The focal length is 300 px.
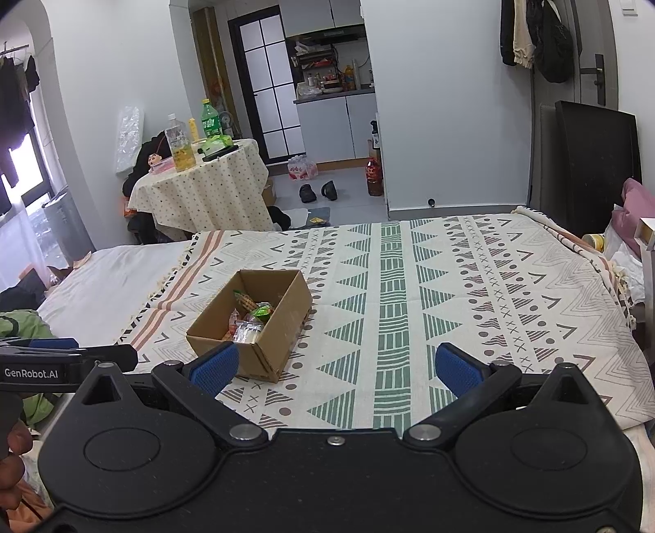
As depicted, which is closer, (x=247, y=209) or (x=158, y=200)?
(x=158, y=200)

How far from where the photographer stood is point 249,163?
45.73 inches

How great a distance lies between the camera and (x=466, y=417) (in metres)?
0.061

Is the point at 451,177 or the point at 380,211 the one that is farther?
the point at 380,211

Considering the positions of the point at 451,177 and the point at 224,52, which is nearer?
the point at 451,177

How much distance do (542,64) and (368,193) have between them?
5.219ft

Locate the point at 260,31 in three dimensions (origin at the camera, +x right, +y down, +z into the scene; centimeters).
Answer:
(-83.4, -265.0, 256.1)

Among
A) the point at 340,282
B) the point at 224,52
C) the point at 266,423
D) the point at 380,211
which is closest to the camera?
the point at 266,423

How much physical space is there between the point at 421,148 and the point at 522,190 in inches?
28.11

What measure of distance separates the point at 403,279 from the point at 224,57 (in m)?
3.537

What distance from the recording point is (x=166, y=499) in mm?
33

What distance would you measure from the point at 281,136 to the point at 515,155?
2.639 metres

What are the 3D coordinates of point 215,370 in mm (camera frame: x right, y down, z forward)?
(-47, 40, 109)

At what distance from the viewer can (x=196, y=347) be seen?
1.534ft

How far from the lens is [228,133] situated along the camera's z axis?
118.34 inches

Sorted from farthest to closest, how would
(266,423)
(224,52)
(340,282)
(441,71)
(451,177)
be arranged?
(224,52)
(451,177)
(441,71)
(340,282)
(266,423)

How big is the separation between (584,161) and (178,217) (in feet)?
4.588

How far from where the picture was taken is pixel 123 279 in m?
0.908

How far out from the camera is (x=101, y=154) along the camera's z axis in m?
1.363

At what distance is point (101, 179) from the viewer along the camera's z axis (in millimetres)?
1392

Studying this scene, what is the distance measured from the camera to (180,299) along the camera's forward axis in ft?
2.479

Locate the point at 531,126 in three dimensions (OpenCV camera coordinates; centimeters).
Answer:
(114.9, -83.6, 137.5)

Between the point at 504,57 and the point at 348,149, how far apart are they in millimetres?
1876
